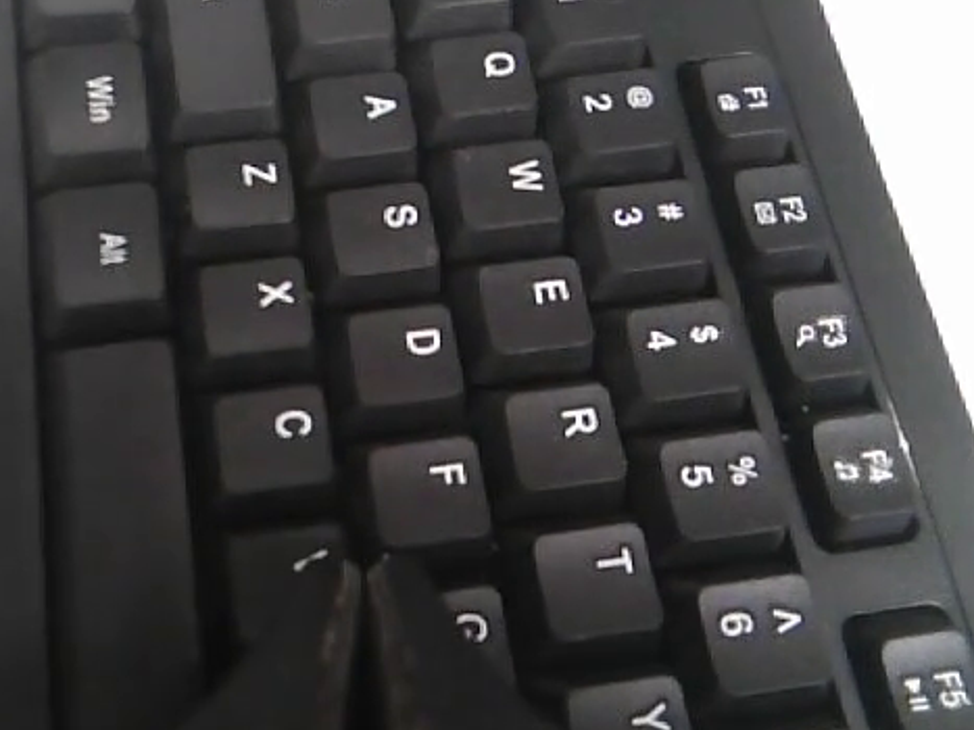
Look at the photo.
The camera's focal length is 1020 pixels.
Input: Please state the horizontal and vertical adjustment that aligns the gripper's axis with the keyboard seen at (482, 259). Use inches. Just the number. Use signs: + is right and down.
Output: (+0.7, -1.6)
Input: Compute the distance along the gripper's forward axis from the finger tips to the keyboard. Use inches. Just the number.
Output: 1.7
